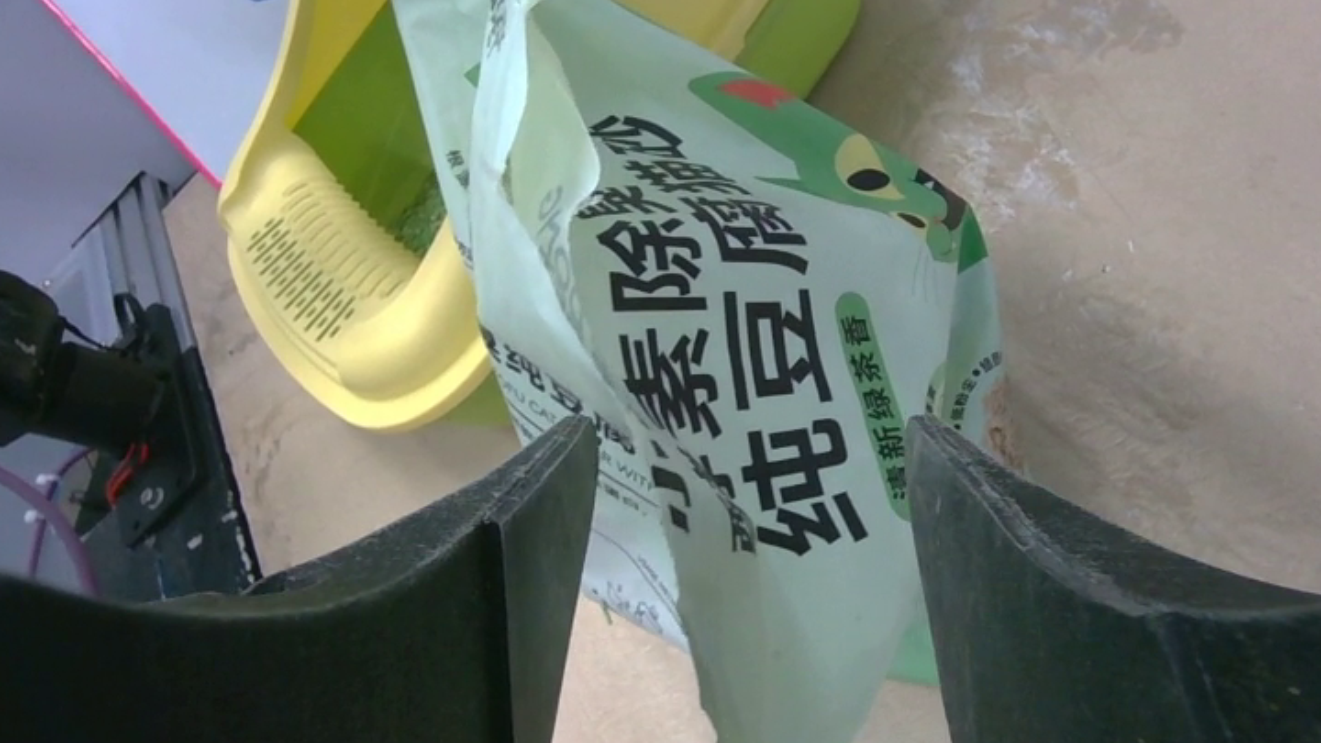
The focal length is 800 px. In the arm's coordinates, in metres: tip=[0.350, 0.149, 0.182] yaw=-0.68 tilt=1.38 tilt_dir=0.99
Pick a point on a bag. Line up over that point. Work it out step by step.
Bag: at (729, 265)
Where the gripper would land: (801, 465)
Gap right in the picture ≈ -0.008 m
Gap up in the picture ≈ 0.041 m
Picture right, in the arm's axes = (cos(yaw), sin(yaw)) = (cos(-0.68), sin(-0.68)) = (0.778, -0.629)
Picture up, in the arm's axes = (-sin(yaw), cos(yaw)) = (0.629, 0.778)
Move = gap right × picture right + gap up × picture up = -0.008 × (0.778, -0.629) + 0.041 × (0.629, 0.778) = (0.020, 0.037) m
New position = tip + move = (0.350, 0.149) + (0.020, 0.037) = (0.370, 0.186) m
Length of the move = √(0.020² + 0.037²) = 0.042 m
Lined up before moving (within 0.02 m)? 0.042 ≥ 0.02, so no
